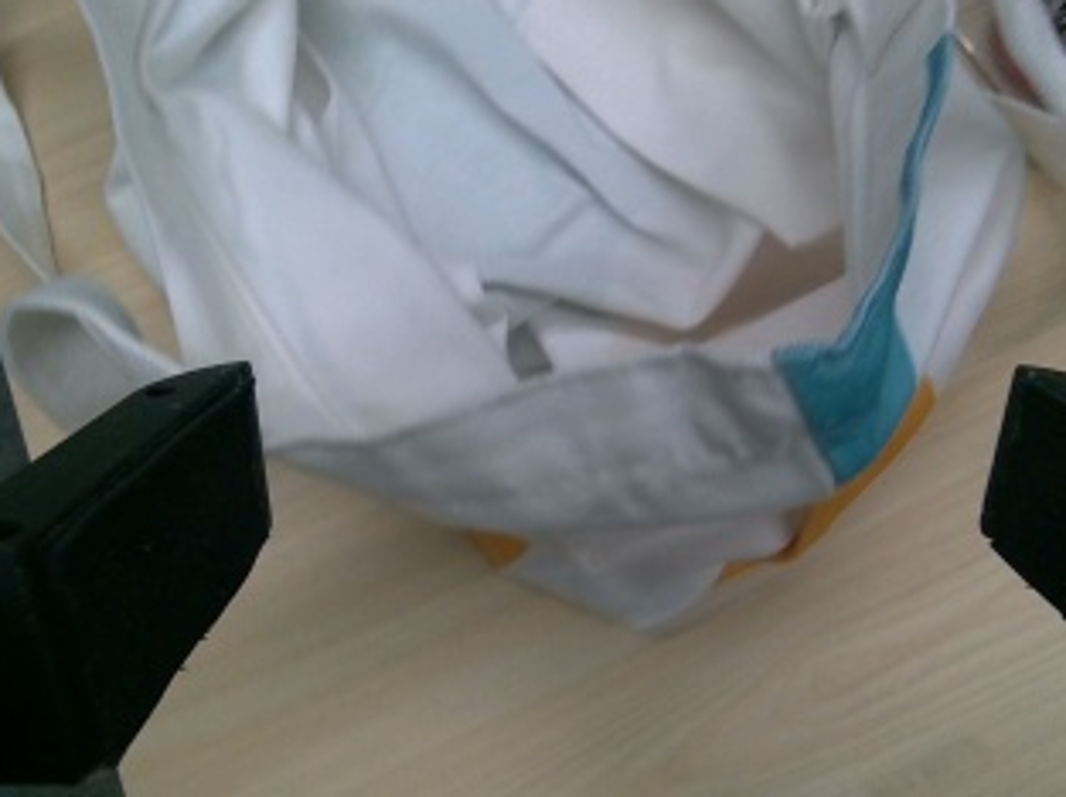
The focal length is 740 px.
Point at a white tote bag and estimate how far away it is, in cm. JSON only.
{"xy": [580, 226], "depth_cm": 26.2}
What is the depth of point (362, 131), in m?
0.27
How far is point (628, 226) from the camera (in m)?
0.26
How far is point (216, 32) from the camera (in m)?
0.23
